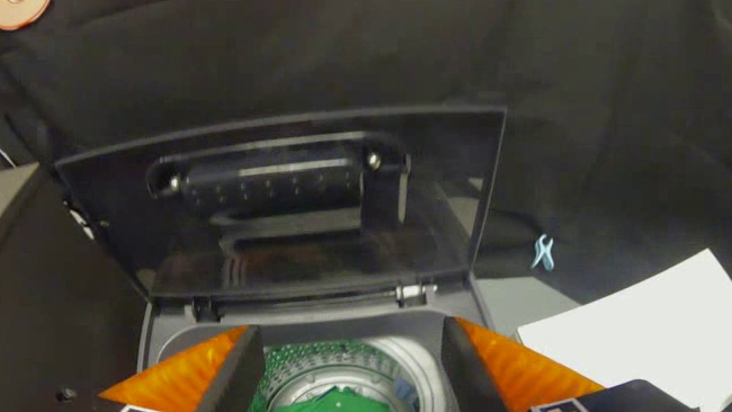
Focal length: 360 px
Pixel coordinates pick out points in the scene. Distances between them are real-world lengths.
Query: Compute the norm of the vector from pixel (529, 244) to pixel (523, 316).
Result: 32.4 cm
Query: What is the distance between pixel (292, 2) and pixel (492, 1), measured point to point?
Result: 43.2 cm
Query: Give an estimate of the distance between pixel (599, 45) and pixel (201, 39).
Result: 94.8 cm
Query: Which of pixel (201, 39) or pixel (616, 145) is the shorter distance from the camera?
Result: pixel (201, 39)
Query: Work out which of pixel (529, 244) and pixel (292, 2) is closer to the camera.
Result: pixel (292, 2)
